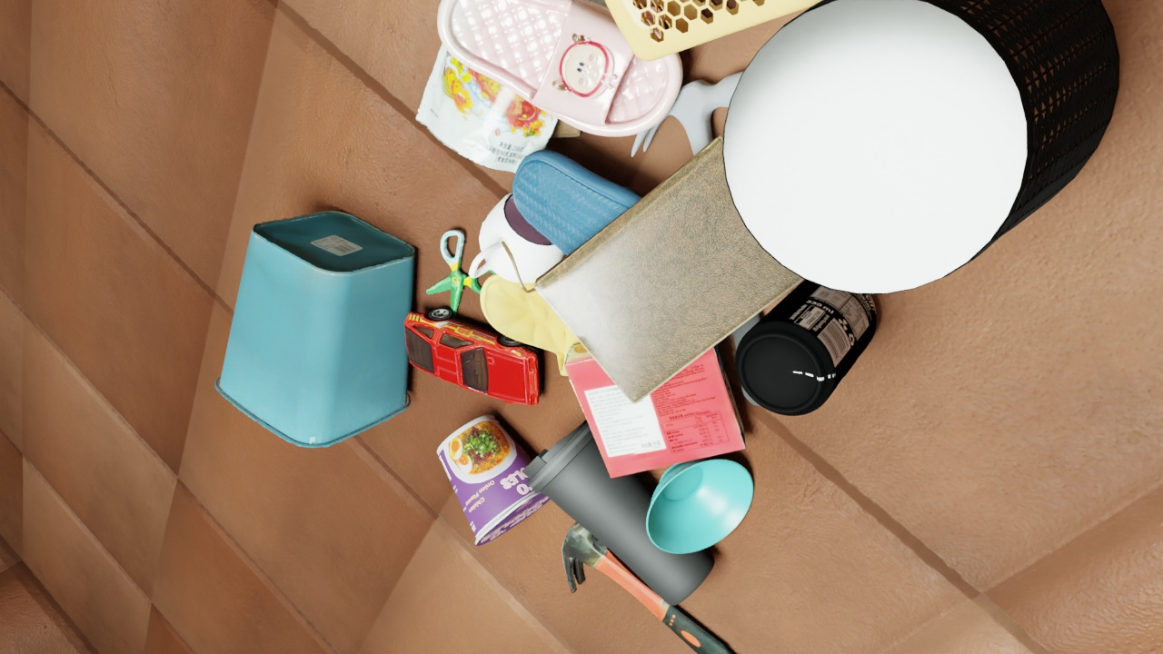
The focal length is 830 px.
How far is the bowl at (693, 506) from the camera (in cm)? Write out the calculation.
Opposite edges: (648, 506), (750, 506)
Physical size across the line of sight ≈ 10.7 cm
Apparent size = 750 - 648 = 102 px
Depth = focal length * physical size / apparent size = 830 * 10.7 / 102 = 87.1 cm
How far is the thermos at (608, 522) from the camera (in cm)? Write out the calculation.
Opposite edges: (551, 447), (698, 588)
Physical size across the line of sight ≈ 22.5 cm
Apparent size = sqrt((698 - 551)^2 + (588 - 447)^2) = 204 px
Depth = focal length * physical size / apparent size = 830 * 22.5 / 204 = 91.5 cm
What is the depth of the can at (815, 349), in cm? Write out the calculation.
Opposite edges: (842, 291), (757, 405)
Physical size across the line of sight ≈ 11.9 cm
Apparent size = sqrt((842 - 757)^2 + (405 - 291)^2) = 142 px
Depth = focal length * physical size / apparent size = 830 * 11.9 / 142 = 69.6 cm
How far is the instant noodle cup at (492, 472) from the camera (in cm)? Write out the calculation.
Opposite edges: (467, 422), (513, 526)
Physical size across the line of sight ≈ 13.8 cm
Apparent size = sqrt((513 - 467)^2 + (526 - 422)^2) = 114 px
Depth = focal length * physical size / apparent size = 830 * 13.8 / 114 = 100.5 cm
